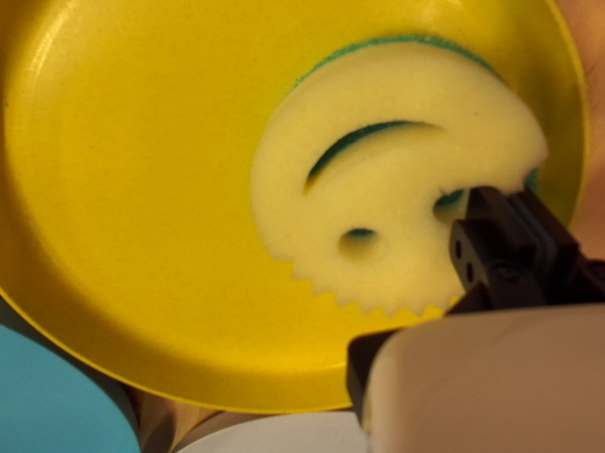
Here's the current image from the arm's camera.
The spot at (58,382) vs the spot at (196,50): how much deeper into the scene is the first?
=> approximately 10.4 cm
Depth to the spot at (463,347), please.
=> approximately 7.2 cm
Looking at this photo, would you say the spot at (179,252) is nearer to the camera than the spot at (56,61)? Return a boolean.
=> false
From the camera, how far is the spot at (357,26)?
=> approximately 15.9 cm
Compute the norm of the vector from the spot at (56,61) to the spot at (291,429).
=> approximately 25.0 cm
How far do you reckon the spot at (179,252) is from the spot at (463,347)?
=> approximately 16.8 cm
Quick one: depth of the spot at (291,429)?
=> approximately 29.8 cm
